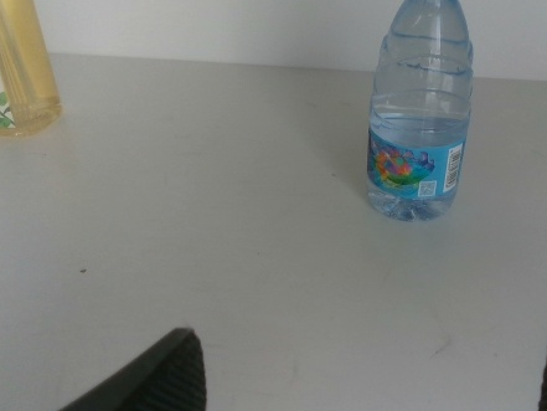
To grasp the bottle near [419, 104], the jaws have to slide right.
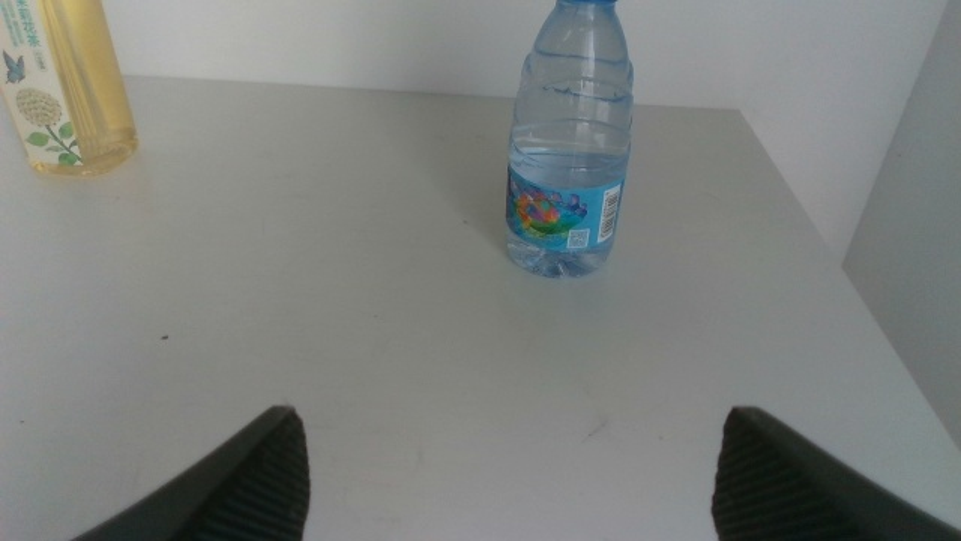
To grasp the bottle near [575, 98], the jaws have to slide right.
